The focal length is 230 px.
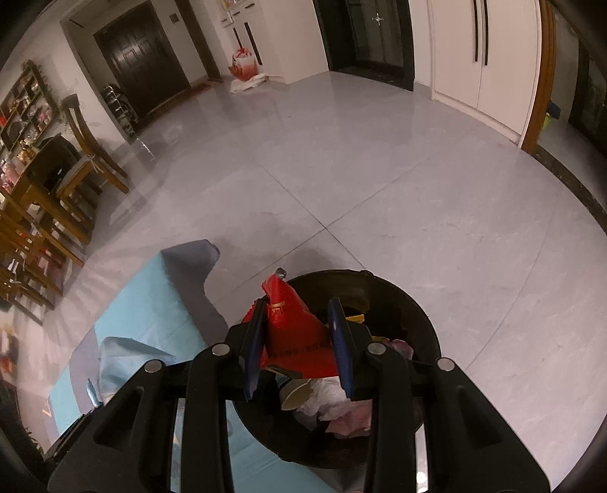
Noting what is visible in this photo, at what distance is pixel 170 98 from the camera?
3.071 meters

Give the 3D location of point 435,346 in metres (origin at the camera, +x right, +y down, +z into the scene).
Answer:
(0.137, 0.101, 0.195)

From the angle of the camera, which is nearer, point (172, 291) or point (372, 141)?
point (172, 291)

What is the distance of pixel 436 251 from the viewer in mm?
622

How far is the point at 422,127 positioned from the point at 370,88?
646mm

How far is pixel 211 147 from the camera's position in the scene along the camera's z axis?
1304 mm

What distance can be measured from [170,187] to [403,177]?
120.3 centimetres

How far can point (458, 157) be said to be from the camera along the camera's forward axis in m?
0.812

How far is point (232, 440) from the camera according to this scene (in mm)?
209

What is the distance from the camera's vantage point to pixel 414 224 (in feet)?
2.264

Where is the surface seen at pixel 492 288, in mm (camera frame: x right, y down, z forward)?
(564, 122, 510)

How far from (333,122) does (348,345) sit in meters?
1.278

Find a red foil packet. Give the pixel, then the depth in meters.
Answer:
[294,328], 0.104 meters

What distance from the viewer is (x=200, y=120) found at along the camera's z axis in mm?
1724

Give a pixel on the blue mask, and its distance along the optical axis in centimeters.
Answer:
(121, 364), 11.5 centimeters

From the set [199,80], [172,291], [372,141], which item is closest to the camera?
[172,291]

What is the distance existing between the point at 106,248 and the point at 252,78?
203.0 centimetres

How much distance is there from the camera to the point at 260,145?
3.789 feet
